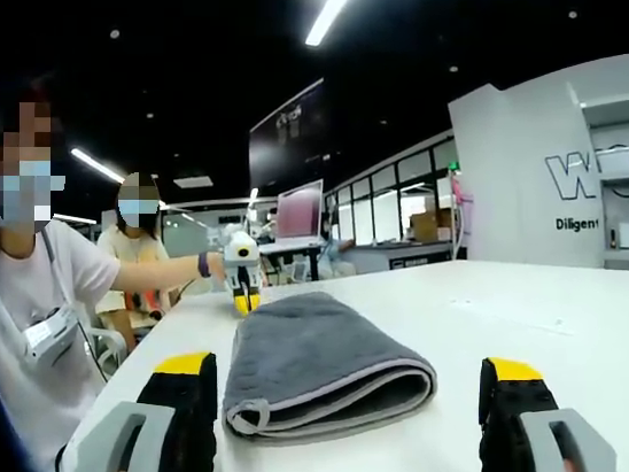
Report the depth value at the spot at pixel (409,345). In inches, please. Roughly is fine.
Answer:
about 11 inches
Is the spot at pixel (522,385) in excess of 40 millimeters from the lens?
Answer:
yes
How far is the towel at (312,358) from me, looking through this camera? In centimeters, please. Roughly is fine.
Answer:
about 18 centimeters
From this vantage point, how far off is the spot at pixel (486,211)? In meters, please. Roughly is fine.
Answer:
about 2.13 meters
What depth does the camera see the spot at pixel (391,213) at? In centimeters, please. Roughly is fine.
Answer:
about 459 centimeters
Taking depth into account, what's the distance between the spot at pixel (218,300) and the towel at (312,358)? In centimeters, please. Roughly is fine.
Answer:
about 52 centimeters
